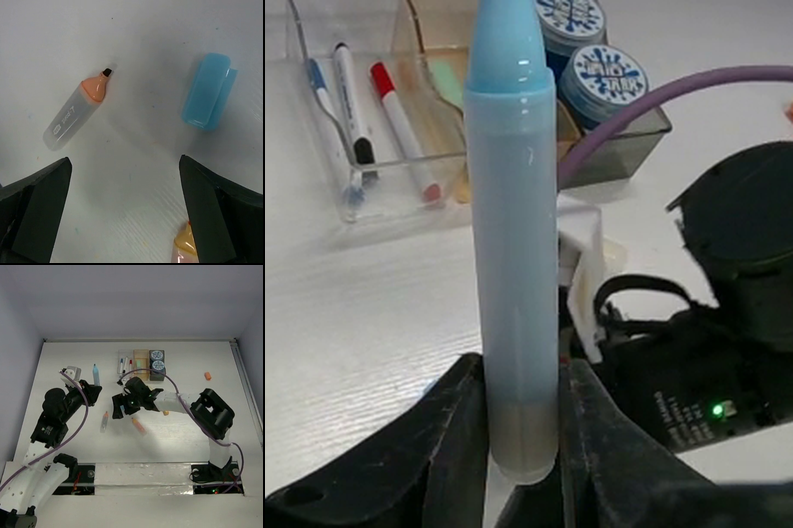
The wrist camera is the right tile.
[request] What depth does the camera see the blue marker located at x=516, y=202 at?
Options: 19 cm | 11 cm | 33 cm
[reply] 11 cm
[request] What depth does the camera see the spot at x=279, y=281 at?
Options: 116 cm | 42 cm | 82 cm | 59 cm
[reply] 42 cm
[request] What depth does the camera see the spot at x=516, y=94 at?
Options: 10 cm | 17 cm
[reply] 10 cm
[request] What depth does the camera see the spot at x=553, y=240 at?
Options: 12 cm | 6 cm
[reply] 12 cm
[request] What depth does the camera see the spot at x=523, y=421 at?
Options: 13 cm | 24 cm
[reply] 13 cm
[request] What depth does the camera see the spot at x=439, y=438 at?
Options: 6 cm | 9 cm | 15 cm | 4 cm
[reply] 9 cm
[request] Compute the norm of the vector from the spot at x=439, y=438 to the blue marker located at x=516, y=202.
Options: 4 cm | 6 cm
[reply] 4 cm
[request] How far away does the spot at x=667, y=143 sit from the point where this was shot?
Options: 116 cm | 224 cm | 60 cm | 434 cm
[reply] 60 cm
